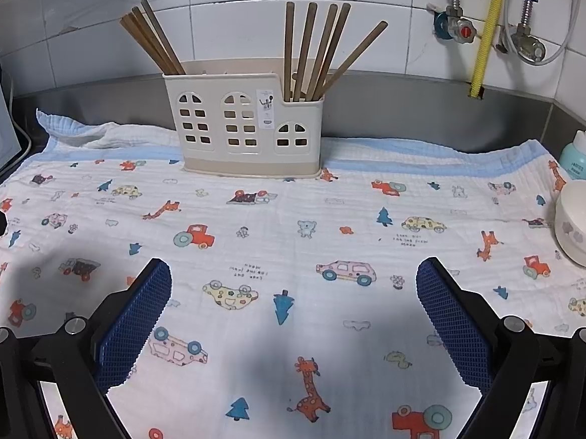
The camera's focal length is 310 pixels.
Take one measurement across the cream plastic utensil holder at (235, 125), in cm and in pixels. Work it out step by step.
Real span ≈ 15.5 cm
Opposite edges: (243, 58), (243, 176)
Span in pixels = 176 − 58 = 118 px
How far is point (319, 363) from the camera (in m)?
0.201
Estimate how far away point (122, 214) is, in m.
0.339
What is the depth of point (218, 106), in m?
0.350
